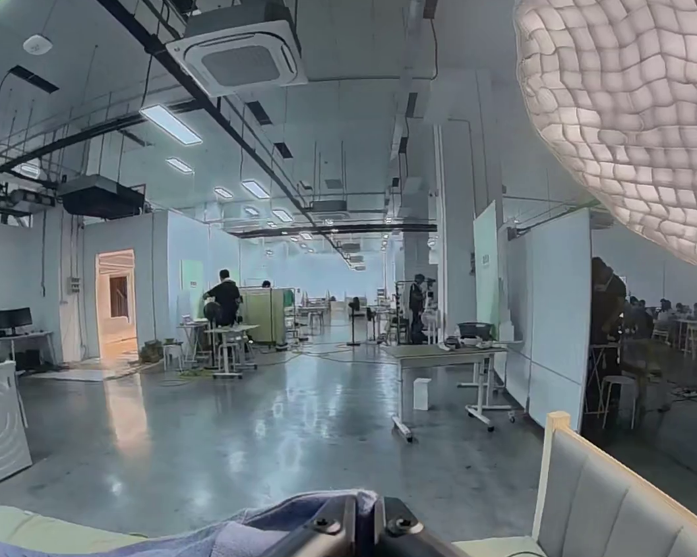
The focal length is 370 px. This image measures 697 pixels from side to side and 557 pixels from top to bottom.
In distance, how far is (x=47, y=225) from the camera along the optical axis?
19.920 ft

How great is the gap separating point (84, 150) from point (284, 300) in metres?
5.248

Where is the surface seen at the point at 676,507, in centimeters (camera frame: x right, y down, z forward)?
(55.8, 35.5, 38.3)

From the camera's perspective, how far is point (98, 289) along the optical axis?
6596 millimetres

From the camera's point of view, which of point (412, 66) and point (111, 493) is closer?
point (111, 493)

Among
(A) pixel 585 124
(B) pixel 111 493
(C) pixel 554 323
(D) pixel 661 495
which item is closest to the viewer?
(D) pixel 661 495

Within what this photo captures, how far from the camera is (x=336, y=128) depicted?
7.589 metres

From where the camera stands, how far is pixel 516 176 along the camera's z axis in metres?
6.148

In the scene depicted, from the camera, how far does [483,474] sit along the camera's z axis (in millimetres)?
2151

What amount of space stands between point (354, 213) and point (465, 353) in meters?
4.799

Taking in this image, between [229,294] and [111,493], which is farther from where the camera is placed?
[229,294]

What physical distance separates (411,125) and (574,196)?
11.019ft

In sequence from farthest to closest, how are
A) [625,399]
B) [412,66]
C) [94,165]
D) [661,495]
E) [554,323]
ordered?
[94,165] → [412,66] → [625,399] → [554,323] → [661,495]

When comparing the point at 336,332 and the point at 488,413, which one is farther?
the point at 336,332

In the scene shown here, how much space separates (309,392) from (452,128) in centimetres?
480.1

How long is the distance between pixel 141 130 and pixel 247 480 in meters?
6.924

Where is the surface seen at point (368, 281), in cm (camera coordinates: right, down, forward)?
(38.0, 4.4, 703.3)

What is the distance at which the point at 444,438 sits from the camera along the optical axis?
2845 mm

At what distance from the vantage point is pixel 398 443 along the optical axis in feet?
9.160

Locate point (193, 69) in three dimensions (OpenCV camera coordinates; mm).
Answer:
(-1382, -1941, 2943)

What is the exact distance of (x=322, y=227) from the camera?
23.124ft

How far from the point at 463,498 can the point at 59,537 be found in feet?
6.676

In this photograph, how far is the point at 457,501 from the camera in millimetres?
1836
